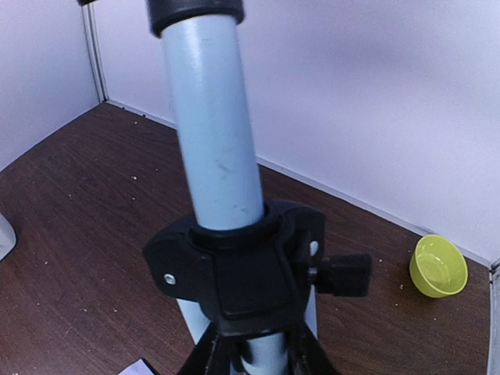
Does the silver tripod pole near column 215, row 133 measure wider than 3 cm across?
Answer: nope
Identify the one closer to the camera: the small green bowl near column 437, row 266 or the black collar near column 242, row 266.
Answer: the black collar
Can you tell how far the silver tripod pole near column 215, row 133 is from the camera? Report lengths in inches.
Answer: 2.3 in
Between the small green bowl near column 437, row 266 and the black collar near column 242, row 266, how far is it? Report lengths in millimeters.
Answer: 468 mm
